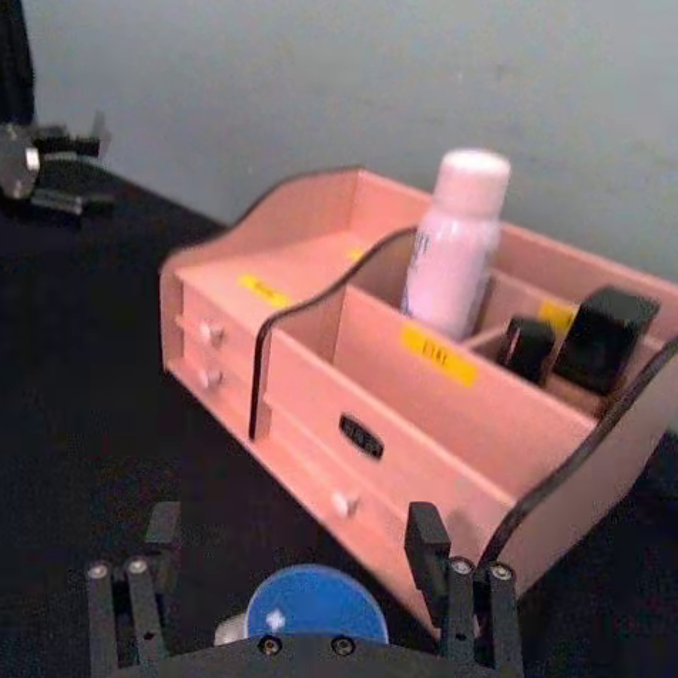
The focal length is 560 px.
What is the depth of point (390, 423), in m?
0.26
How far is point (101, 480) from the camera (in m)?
0.34
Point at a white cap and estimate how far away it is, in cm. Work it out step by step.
Pixel: (473, 178)
Edge pixels: (438, 173), (505, 190)
Apparent size = √((505 − 438)² + (190 − 173)²) = 69 px
Real size ≈ 3.4 cm
Depth = focal length × real size ÷ apparent size = 560 × 3.4 ÷ 69 = 27.6 cm
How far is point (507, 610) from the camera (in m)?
0.13
